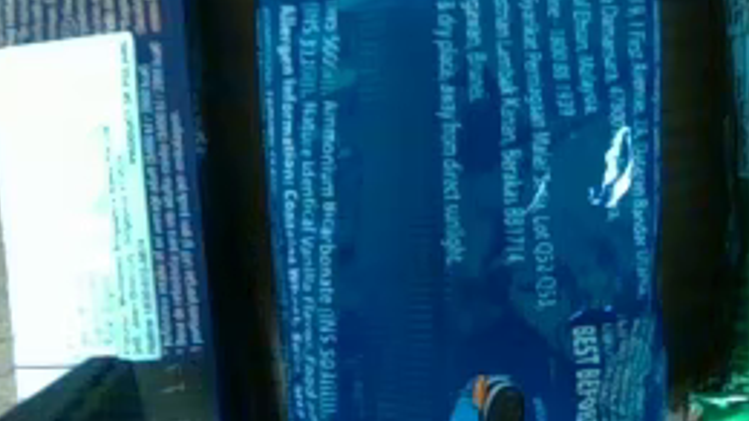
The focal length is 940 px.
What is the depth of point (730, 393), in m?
0.120
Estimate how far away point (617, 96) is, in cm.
10.1
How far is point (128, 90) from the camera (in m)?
0.118
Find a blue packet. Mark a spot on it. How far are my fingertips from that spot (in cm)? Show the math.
Where the fingertips would meet: pixel (431, 414), depth ≈ 9.5 cm
Blue packet: pixel (462, 90), depth ≈ 9.8 cm
Forward = object depth − fingertip depth = 9.8 − 9.5 = 0.3 cm
Right of the fingertips ≈ 0.3 cm
Down from the fingertips ≈ -3.3 cm
Total distance = √(forward² + right² + down²) = √(0.3² + 0.3² + (-3.3)²) = 3.3 cm
